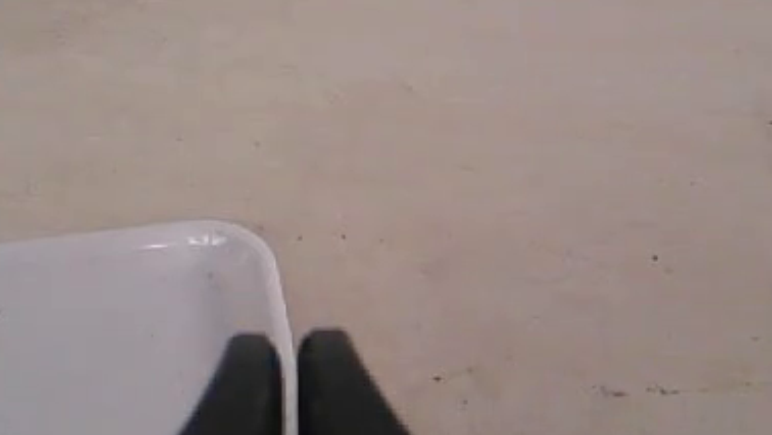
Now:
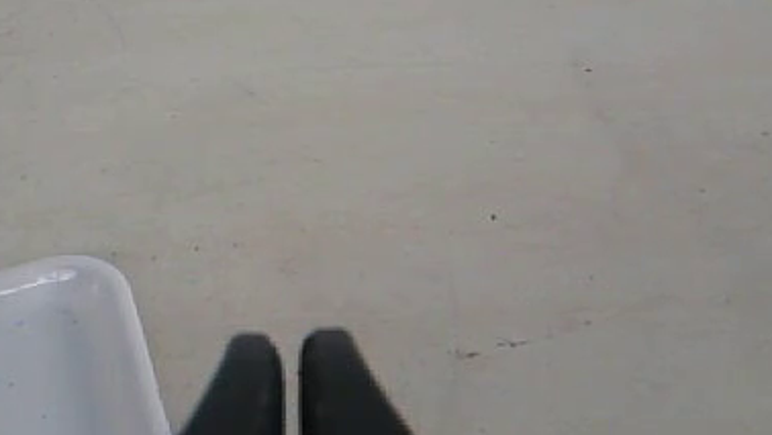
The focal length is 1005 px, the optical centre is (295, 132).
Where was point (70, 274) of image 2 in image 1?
[219, 240]
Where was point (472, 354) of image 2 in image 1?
[618, 394]
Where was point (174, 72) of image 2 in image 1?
[336, 58]
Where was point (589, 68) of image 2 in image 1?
[771, 120]
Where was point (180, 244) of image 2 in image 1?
[328, 229]
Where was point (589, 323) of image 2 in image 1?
[747, 385]
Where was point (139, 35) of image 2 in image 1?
[305, 17]
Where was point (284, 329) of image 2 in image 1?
[426, 332]
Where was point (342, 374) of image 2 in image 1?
on the gripper
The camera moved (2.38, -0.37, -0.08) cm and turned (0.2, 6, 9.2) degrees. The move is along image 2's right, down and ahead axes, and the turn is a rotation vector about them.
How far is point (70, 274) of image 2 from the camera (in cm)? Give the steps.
In image 1: (219, 240)
Lens distortion: small
Without the rotation = (219, 240) rotated by (-0.2, -6, -9.2) degrees = (131, 264)
Parallax in x = 131 − 70 = 61 px
Pixels from centre = 131 − 295 = -164 px
Depth = (focal length × move right − pixels from centre × move ahead) / parallax = (1005 × 2.38 − (-164) × (-0.08)) / 61 = (2391.9 − 13.12) / 61 = 2378.78 / 61 = 39.0 cm
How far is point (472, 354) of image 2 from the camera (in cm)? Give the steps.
In image 1: (618, 394)
Lens distortion: small
Without the rotation = (618, 394) rotated by (-0.2, -6, -9.2) degrees = (542, 345)
Parallax in x = 542 − 472 = 70 px
Pixels from centre = 542 − 295 = 247 px
Depth = (focal length × move right − pixels from centre × move ahead) / parallax = (1005 × 2.38 − 247 × (-0.08)) / 70 = (2391.9 − (-19.76)) / 70 = 2411.66 / 70 = 34.5 cm
